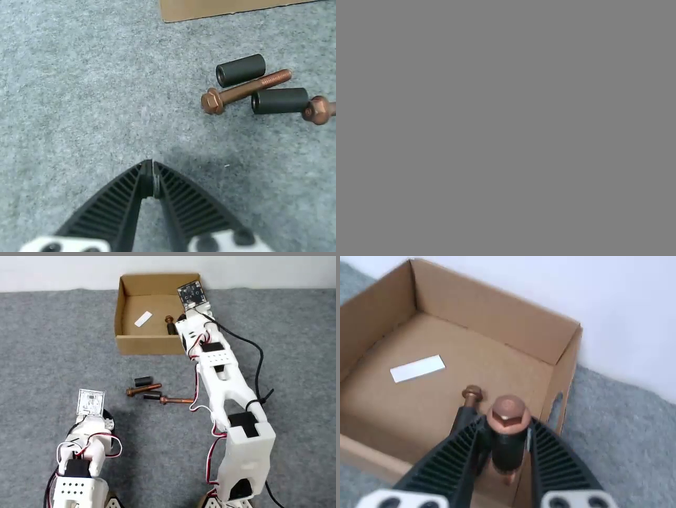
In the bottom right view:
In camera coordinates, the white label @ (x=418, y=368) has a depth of 24.0 centimeters.
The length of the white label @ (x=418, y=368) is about 5.1 centimeters.
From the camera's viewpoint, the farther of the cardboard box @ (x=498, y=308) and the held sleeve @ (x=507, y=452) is the cardboard box.
